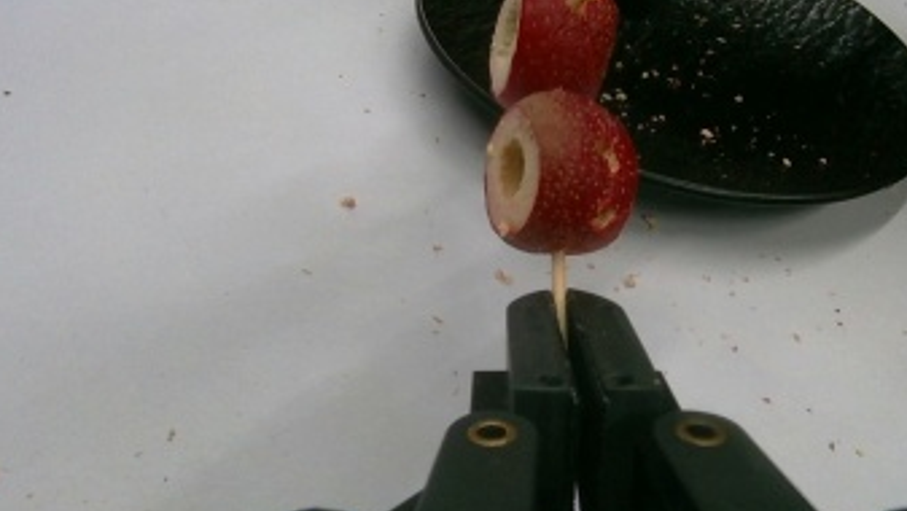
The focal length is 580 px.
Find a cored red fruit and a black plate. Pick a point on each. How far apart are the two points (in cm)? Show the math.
Cored red fruit: at (563, 178), depth ~ 8.2 cm
Black plate: at (768, 95), depth ~ 23.6 cm
Difference in the image plane ~ 12.2 cm
Depth difference = 23.6 - 8.2 = 15.4 cm
Distance = sqrt(difference in the image plane**2 + depth difference**2) = sqrt(12.2**2 + 15.4**2) = 19.6 cm
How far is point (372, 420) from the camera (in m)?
0.139
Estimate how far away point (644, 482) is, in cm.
7.2
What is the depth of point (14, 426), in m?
0.127
